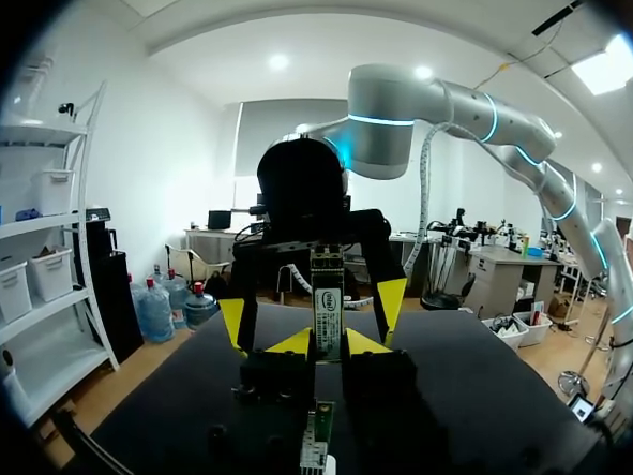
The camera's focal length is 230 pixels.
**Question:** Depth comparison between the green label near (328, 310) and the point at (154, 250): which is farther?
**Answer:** the point at (154, 250)

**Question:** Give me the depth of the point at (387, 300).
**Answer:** The depth is 13.1 cm.

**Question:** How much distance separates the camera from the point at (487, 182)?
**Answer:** The point at (487, 182) sits about 238.3 cm away.

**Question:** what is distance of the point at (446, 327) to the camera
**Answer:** Maybe 45.0 cm.

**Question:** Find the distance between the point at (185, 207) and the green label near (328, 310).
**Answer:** That's roughly 282.3 cm.

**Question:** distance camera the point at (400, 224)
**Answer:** Maybe 278.0 cm.

